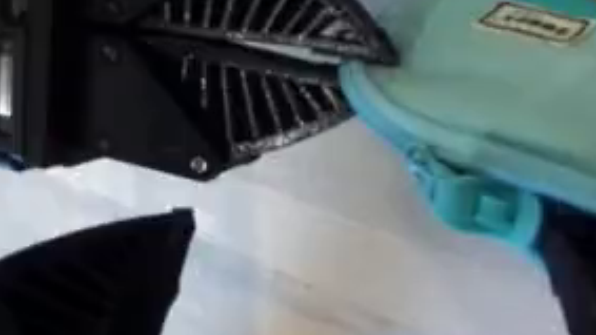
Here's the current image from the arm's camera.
The depth gap between point (365, 20) and the farther point (405, 188) is 10.2cm.
The actual distance between point (548, 169) and the small white label at pixel (529, 24) is close to 6.4cm.
Between point (403, 171) and the small white label at pixel (529, 24), the greater distance from the camera belongs to point (403, 171).
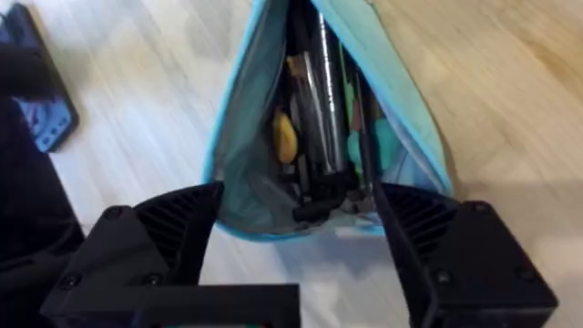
The actual distance between point (255, 166) and point (28, 72) is close to 35.7cm.
Between point (377, 153) and point (62, 47), the greater distance from the camera belongs to point (62, 47).
